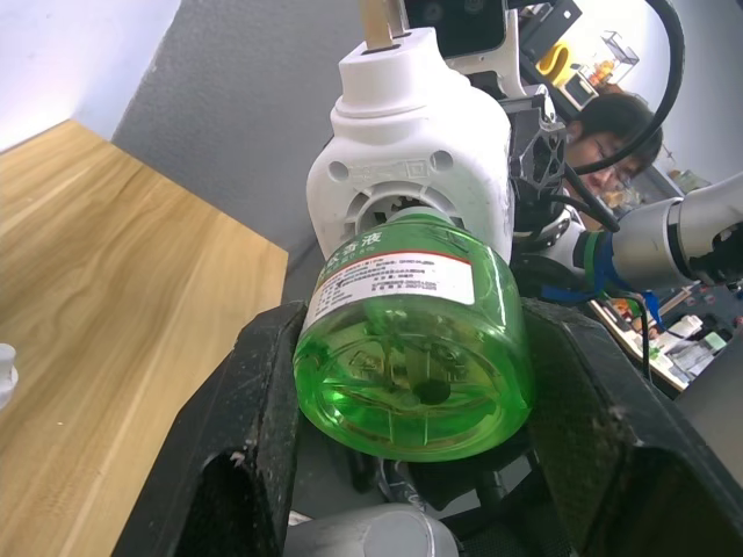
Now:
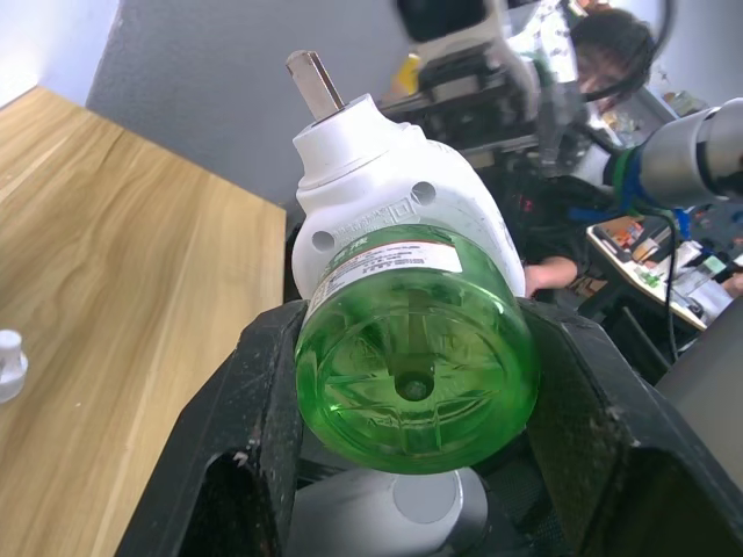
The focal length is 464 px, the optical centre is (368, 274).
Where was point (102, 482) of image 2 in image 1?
[71, 503]
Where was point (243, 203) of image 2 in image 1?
[248, 243]
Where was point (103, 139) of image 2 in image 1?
[123, 172]
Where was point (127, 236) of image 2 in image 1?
[132, 264]
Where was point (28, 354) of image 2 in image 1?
[19, 369]
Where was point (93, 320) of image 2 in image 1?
[87, 342]
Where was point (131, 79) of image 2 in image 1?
[157, 119]
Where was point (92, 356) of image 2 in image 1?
[81, 377]
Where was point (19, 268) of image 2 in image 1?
[24, 286]
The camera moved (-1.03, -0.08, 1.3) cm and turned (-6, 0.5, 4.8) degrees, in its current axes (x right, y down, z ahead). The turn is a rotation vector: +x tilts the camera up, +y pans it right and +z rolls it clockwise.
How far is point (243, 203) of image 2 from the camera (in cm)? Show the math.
Same point in image 1: (248, 243)
Lens distortion: small
Corrected for the turn = (248, 243) rotated by (6, -0.5, -4.8) degrees = (238, 204)
Parallax in x = 238 − 243 = -5 px, too small to triangulate
Depth by eye ≈ 56.5 cm
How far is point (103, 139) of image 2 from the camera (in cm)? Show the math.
Same point in image 1: (123, 172)
Lens distortion: small
Corrected for the turn = (123, 172) rotated by (6, -0.5, -4.8) degrees = (101, 141)
Parallax in x = 101 − 103 = -2 px, too small to triangulate
Depth by eye ≈ 48.8 cm
